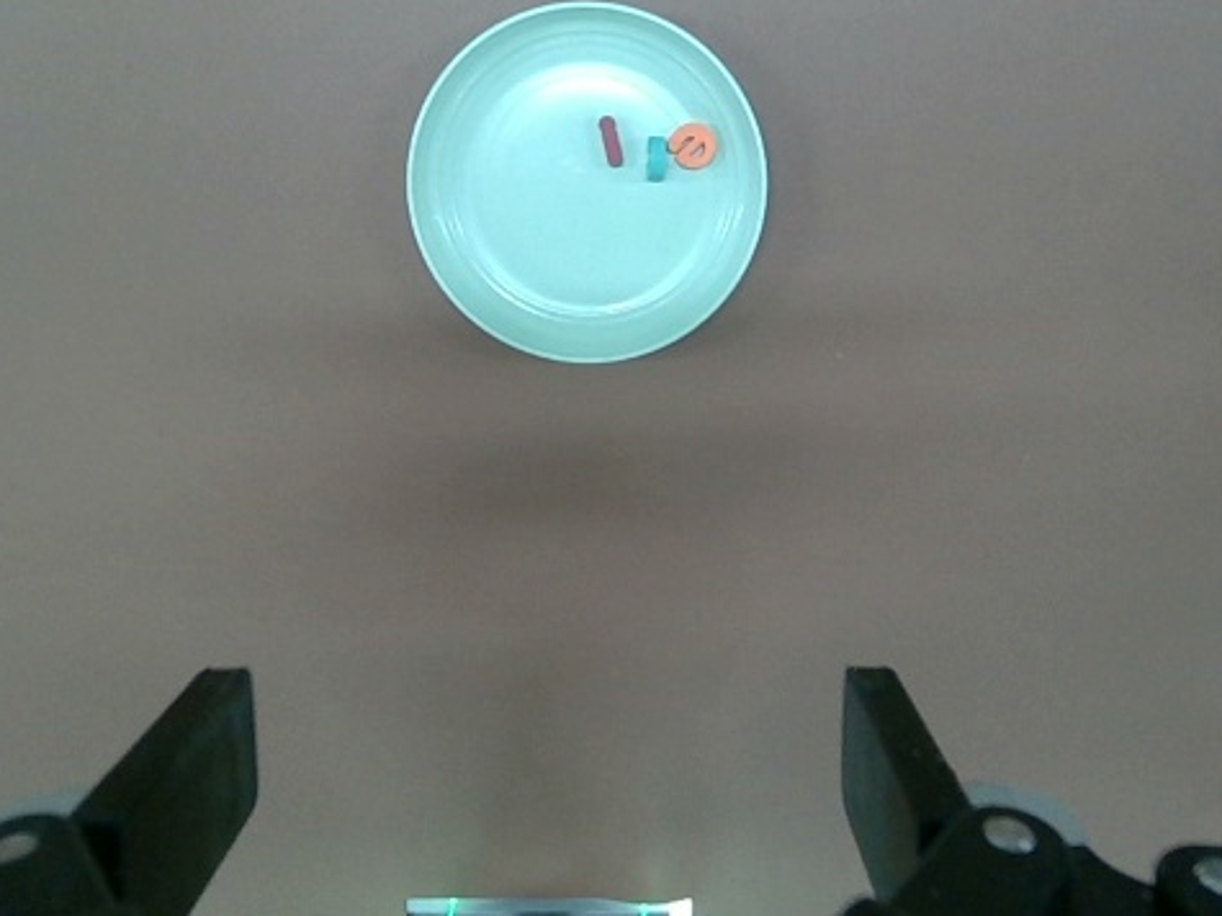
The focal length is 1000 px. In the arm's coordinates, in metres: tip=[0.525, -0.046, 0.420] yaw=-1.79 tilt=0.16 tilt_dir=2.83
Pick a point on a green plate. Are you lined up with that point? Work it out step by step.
Green plate: pixel (582, 261)
Going straight down, the gripper lands at: (607, 241)
Gap right in the picture ≈ -0.014 m
Gap up in the picture ≈ -0.011 m
Picture right, in the arm's axes = (cos(yaw), sin(yaw)) = (cos(-1.79), sin(-1.79)) = (-0.217, -0.976)
Picture up, in the arm's axes = (-sin(yaw), cos(yaw)) = (0.976, -0.217)
Move = gap right × picture right + gap up × picture up = -0.014 × (-0.217, -0.976) + (-0.011) × (0.976, -0.217) = (-0.008, 0.016) m
Goal = tip + move = (0.525, -0.046) + (-0.008, 0.016) = (0.517, -0.030) m
Distance to move = √((-0.008)² + 0.016²) = 0.018 m
Lined up (within 0.02 m)? 0.018 < 0.02, so yes
